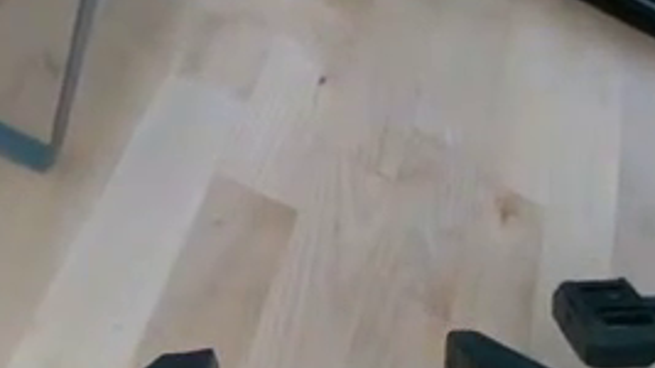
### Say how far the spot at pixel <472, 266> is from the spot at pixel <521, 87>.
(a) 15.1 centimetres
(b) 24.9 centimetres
a

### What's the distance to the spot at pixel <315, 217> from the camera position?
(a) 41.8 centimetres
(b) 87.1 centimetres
a

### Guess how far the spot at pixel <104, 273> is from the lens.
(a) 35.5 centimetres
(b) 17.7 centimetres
a

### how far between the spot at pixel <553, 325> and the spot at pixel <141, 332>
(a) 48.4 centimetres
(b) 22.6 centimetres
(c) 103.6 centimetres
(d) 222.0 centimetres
b

